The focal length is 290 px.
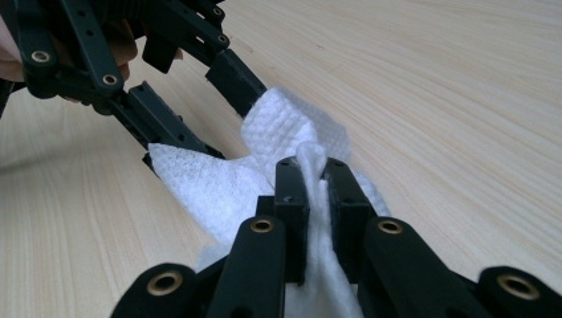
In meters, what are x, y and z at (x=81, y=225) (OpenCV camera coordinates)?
(-0.147, 0.050, 0.211)

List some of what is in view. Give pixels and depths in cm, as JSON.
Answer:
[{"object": "white wipe", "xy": [265, 172], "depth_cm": 11.9}]

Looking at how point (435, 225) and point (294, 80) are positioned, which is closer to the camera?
point (435, 225)

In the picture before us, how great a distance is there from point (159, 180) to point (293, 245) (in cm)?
18.2

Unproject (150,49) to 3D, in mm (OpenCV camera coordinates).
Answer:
(-80, -67, 175)

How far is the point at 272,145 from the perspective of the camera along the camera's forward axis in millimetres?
120

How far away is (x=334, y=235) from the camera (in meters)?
0.08

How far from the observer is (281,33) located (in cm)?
35.1

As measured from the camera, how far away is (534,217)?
162 millimetres

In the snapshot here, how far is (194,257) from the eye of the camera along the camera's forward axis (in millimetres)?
180

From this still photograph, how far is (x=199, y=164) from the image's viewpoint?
4.23 inches

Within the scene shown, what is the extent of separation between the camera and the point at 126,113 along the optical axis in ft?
0.41

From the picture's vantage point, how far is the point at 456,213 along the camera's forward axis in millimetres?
171

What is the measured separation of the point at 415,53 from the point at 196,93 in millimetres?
221

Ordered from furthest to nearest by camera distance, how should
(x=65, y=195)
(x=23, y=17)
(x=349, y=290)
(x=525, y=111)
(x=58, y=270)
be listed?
(x=65, y=195), (x=525, y=111), (x=58, y=270), (x=23, y=17), (x=349, y=290)

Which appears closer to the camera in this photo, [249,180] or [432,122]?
[249,180]

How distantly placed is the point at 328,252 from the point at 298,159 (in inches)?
1.38

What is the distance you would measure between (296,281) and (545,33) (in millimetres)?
340
